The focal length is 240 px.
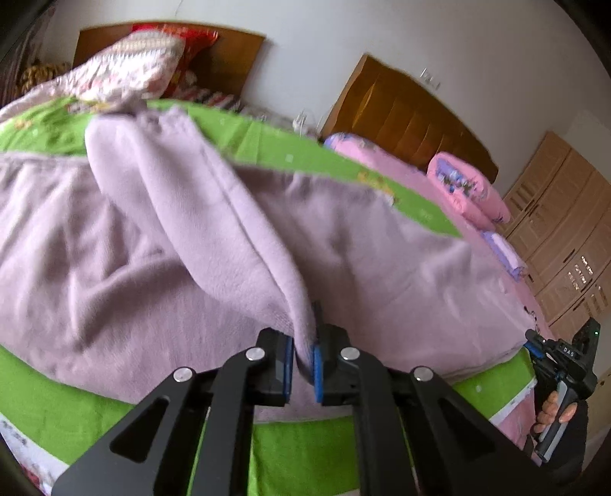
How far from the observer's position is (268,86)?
1.230 m

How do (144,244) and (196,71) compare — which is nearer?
(144,244)

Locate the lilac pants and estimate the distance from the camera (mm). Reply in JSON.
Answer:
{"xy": [183, 237], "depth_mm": 133}

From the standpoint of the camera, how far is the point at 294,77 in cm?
120.6

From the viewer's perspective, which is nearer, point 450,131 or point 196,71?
point 196,71

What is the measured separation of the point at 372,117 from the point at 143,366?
5.258 ft

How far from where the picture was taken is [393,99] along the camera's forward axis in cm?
123.0

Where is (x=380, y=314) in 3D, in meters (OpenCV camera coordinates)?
(0.065, 0.053, 0.190)

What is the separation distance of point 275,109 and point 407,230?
56.06 inches

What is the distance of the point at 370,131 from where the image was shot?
1.359 meters

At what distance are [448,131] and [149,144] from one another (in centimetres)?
195.2

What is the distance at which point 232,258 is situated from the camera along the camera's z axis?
0.129 meters

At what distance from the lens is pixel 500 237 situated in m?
1.243

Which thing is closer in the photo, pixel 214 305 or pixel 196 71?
pixel 214 305

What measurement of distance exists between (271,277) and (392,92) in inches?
63.78

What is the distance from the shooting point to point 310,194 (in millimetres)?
259

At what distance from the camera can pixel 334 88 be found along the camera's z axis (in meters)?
1.283

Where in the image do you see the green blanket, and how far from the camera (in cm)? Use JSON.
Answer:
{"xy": [313, 450], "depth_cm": 9.8}

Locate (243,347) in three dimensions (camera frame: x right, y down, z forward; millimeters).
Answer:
(-35, 54, 125)
